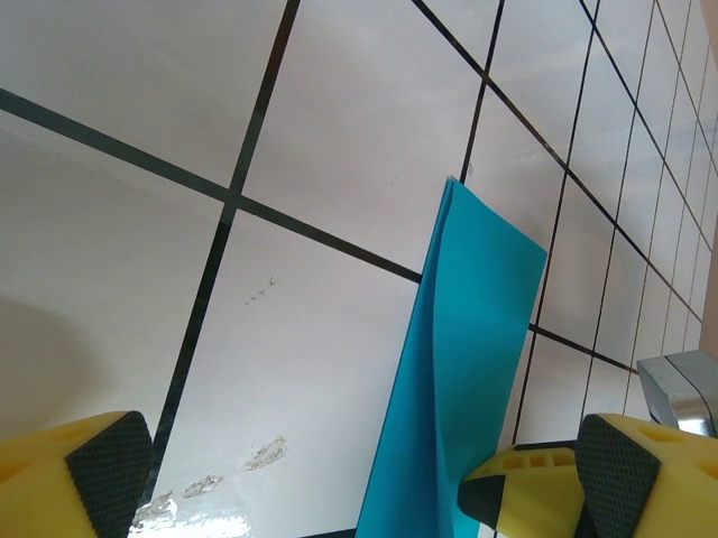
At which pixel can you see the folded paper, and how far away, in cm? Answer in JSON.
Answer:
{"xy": [471, 337], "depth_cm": 21.0}

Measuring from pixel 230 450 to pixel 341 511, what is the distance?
0.057 meters

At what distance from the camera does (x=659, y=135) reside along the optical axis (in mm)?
399

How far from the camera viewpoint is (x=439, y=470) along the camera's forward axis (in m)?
0.197

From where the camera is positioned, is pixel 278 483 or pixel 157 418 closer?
pixel 157 418

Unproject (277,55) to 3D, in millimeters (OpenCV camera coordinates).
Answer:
(-23, -63, 129)

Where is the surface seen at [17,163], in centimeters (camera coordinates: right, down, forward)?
(-7.0, -2.2, 9.0)

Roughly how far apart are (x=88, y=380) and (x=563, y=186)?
26.2 centimetres

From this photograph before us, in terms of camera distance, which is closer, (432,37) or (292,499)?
(292,499)

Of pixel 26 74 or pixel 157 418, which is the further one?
pixel 157 418

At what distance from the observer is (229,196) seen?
0.401 feet

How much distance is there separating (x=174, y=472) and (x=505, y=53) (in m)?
0.221

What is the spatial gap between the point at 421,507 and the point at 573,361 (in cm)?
16.5

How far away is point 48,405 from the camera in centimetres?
9.7

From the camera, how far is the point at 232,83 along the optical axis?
121 mm

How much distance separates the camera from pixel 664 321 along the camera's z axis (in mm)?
460

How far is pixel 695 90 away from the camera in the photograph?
480mm

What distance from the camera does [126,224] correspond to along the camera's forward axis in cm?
10.5
